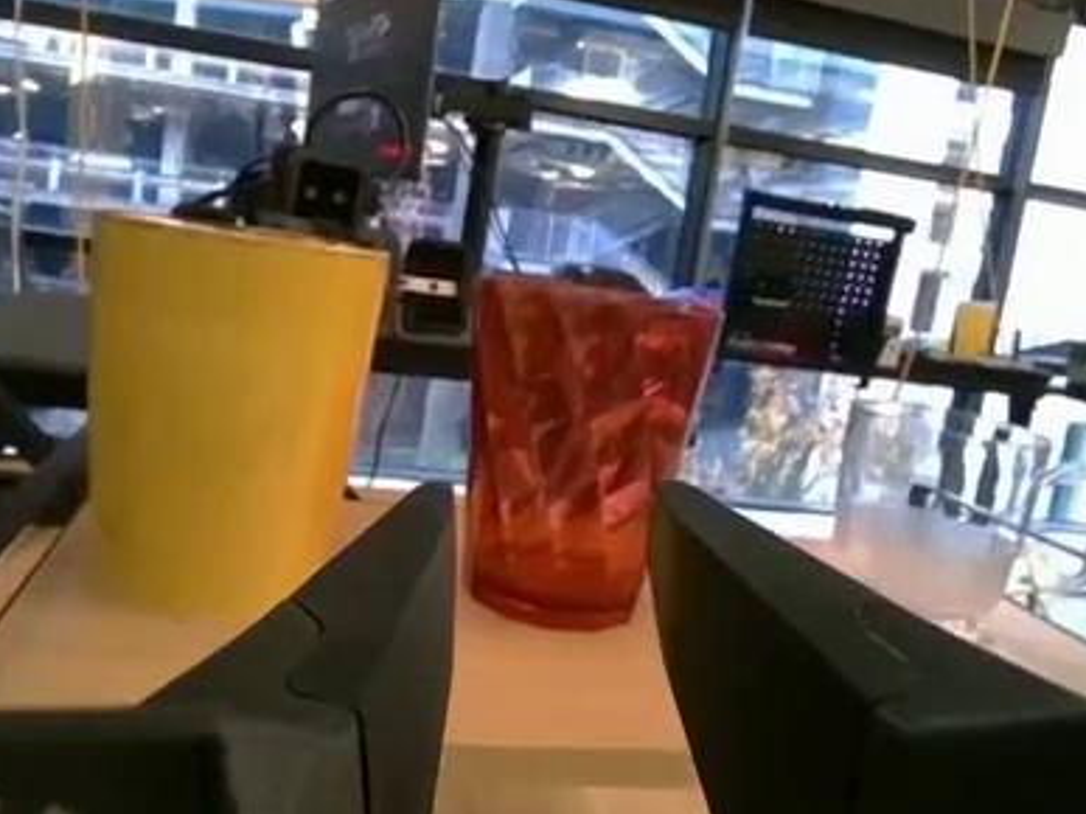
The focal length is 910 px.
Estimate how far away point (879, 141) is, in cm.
480.3
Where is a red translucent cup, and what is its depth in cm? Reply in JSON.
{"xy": [587, 352], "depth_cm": 30.2}
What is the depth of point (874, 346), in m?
2.797
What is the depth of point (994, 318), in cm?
315.8
